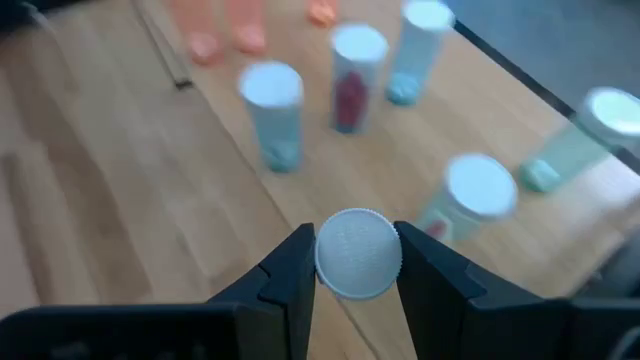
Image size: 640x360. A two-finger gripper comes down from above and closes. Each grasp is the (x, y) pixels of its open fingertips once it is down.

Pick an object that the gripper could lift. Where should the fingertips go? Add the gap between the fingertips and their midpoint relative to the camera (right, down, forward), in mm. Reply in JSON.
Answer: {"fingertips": [[229, 133], [323, 120]], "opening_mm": 49, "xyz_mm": [-26, -28, 169]}

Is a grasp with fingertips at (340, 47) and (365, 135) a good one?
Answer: Yes

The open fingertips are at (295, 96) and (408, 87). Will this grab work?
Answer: Yes

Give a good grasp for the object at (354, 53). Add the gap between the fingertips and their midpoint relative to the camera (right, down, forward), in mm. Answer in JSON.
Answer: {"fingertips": [[310, 82], [394, 93]], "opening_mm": 48, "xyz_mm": [15, -52, 183]}

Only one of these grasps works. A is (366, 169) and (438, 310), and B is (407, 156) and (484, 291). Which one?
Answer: B

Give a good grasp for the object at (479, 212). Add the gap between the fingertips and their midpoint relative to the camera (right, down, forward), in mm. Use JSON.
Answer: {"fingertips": [[414, 177], [497, 251]], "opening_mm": 49, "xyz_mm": [59, 15, 150]}

